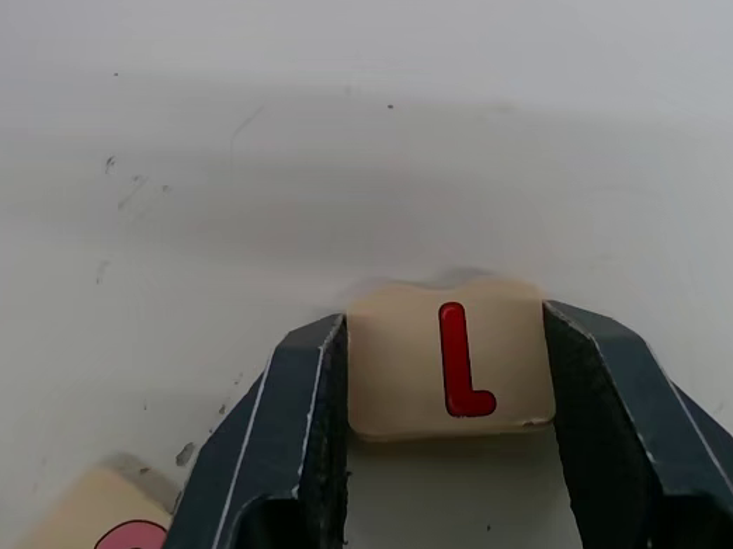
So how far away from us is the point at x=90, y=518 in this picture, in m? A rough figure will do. About 0.09 m
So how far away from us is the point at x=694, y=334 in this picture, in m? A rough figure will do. About 0.10 m
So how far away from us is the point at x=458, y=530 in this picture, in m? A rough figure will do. About 0.08 m
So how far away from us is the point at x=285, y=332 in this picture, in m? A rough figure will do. About 0.11 m
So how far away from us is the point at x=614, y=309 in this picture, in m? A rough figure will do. About 0.10 m
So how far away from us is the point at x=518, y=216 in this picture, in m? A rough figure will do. About 0.12 m
